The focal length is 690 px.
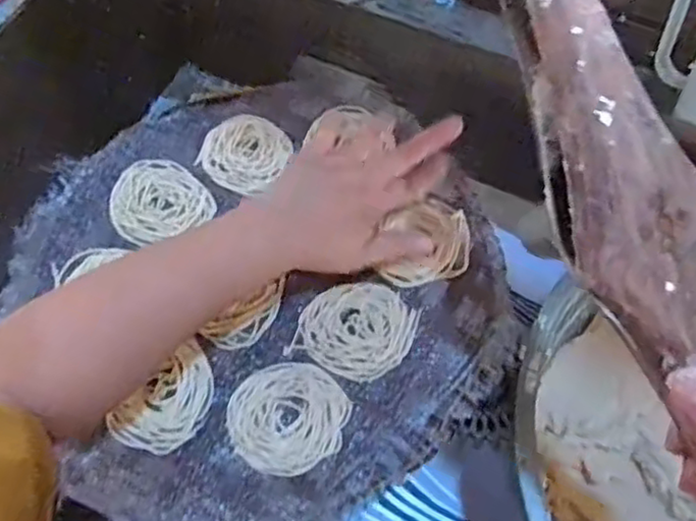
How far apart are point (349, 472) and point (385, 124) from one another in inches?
9.61

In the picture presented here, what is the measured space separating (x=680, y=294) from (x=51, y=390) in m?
0.294

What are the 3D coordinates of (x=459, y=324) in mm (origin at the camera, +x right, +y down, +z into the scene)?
(79, 46, 495)

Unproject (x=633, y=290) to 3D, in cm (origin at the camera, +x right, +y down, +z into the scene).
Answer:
(12.2, 1.3, 29.7)

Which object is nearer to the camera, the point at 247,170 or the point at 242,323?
the point at 242,323

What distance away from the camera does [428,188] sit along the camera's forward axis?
1.710ft

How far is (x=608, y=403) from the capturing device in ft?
1.992

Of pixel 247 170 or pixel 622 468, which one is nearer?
pixel 247 170

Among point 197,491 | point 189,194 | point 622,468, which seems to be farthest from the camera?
point 622,468

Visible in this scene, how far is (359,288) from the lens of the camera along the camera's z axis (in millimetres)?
505

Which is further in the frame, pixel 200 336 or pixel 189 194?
pixel 189 194

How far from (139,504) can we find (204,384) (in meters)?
0.085

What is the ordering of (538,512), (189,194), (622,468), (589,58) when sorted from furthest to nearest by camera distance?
(622,468)
(189,194)
(538,512)
(589,58)

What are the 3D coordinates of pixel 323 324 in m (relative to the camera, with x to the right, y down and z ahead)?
(-0.017, 0.045, 0.495)

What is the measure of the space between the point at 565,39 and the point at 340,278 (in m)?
0.261

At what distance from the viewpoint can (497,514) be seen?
63.0cm

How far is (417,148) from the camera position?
485 mm

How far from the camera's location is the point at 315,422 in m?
0.460

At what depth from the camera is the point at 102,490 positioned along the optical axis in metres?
0.430

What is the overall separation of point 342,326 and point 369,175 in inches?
4.27

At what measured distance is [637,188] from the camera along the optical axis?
0.955 ft

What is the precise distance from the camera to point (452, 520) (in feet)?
2.077

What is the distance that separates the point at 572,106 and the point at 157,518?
0.336m
